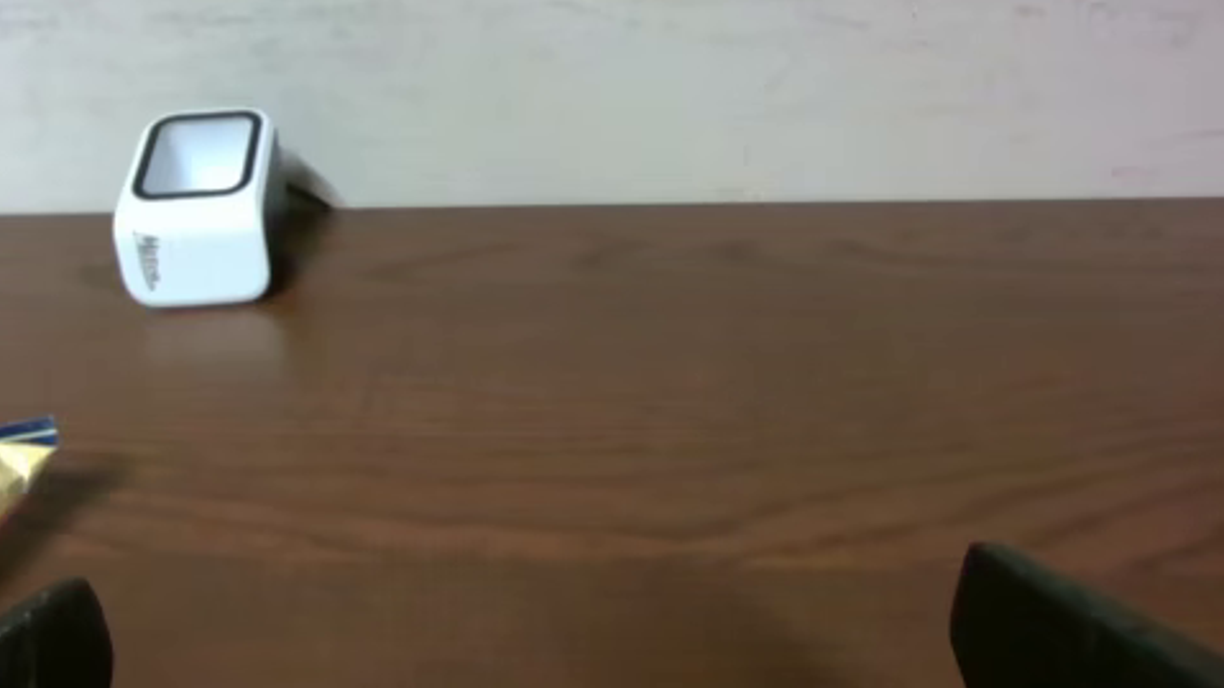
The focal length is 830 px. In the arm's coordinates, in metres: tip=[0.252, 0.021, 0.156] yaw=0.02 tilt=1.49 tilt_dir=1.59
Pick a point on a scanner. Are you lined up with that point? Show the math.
Scanner: pixel (200, 205)
Going straight down, the gripper lands: below the picture
Gap right in the picture ≈ -0.180 m
Gap up in the picture ≈ 0.380 m
Picture right, in the arm's axes = (cos(yaw), sin(yaw)) = (cos(0.02), sin(0.02)) = (1.000, 0.020)
Picture up, in the arm's axes = (-sin(yaw), cos(yaw)) = (-0.020, 1.000)
Move = gap right * picture right + gap up * picture up = -0.180 * (1.000, 0.020) + 0.380 * (-0.020, 1.000) = (-0.188, 0.376) m
Goal = tip + move = (0.252, 0.021) + (-0.188, 0.376) = (0.064, 0.397) m
Length of the move = sqrt((-0.188)^2 + 0.376^2) = 0.420 m
Lined up (within 0.02 m)? 0.420 >= 0.02, so no
